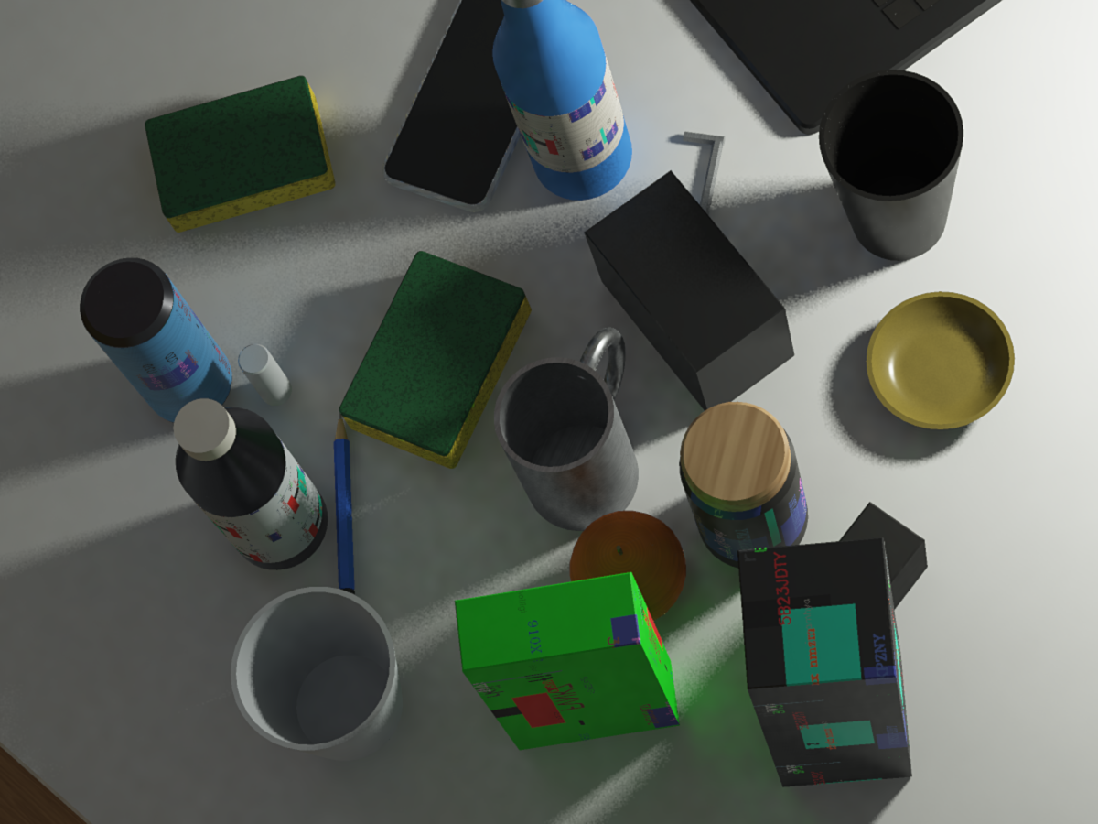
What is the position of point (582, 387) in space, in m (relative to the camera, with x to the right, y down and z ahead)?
(0.018, -0.013, 1.568)

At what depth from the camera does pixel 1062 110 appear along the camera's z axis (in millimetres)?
1655

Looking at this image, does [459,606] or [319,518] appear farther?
[319,518]

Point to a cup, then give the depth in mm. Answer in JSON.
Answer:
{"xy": [318, 675], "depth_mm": 1605}

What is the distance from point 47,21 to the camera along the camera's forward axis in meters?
1.78

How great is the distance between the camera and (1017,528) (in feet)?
5.17

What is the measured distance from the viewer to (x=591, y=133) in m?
1.61

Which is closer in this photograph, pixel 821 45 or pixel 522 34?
pixel 522 34

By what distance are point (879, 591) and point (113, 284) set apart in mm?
475

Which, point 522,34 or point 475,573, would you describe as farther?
point 475,573

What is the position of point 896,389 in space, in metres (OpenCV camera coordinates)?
(0.196, -0.013, 1.607)

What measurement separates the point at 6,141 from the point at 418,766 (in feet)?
1.58

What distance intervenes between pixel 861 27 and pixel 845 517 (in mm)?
299

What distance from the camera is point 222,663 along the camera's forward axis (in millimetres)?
1620

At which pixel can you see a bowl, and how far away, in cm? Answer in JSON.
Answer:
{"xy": [941, 360], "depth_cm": 161.1}

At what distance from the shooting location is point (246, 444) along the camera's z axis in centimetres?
150.9

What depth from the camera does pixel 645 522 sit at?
155.6cm

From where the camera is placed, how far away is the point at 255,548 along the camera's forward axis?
1.59m

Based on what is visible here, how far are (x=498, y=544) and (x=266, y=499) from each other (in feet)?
0.49
